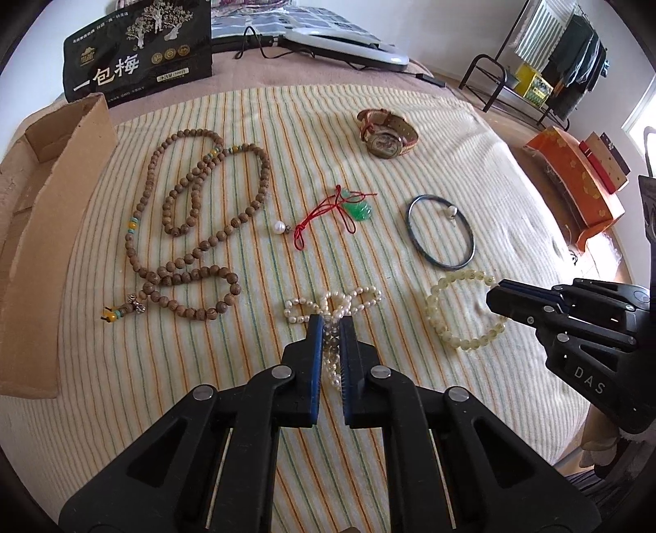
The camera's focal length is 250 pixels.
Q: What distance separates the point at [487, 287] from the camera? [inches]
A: Maybe 7.1 inches.
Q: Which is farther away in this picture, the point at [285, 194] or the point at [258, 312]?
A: My answer is the point at [285, 194].
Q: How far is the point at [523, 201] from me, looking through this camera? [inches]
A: That's 10.2 inches.
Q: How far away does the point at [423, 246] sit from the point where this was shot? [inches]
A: About 7.2 inches.
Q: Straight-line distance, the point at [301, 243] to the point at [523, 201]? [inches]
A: roughly 11.9 inches
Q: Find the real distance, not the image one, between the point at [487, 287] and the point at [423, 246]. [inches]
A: Straight line: 2.7 inches.
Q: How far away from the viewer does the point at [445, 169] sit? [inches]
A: It's roughly 9.2 inches from the lens.
